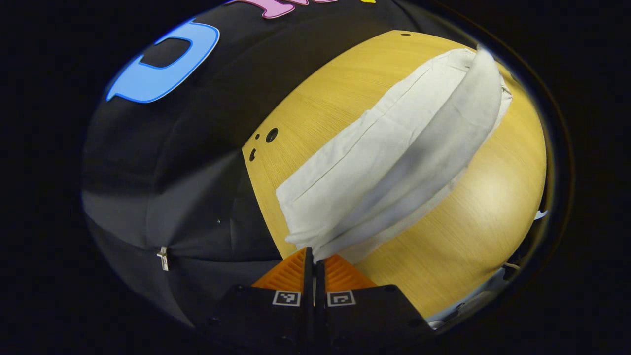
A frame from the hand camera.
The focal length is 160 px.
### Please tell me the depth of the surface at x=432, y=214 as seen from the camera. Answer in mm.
The camera is 160 mm from the surface at x=432, y=214.

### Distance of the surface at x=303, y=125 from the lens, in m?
That's 0.393 m.

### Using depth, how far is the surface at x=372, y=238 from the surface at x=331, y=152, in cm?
Around 18.3 cm, point to point.

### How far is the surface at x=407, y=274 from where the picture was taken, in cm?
I'd say 14.5 cm.

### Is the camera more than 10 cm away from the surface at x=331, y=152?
Yep

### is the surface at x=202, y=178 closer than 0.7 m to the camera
Yep

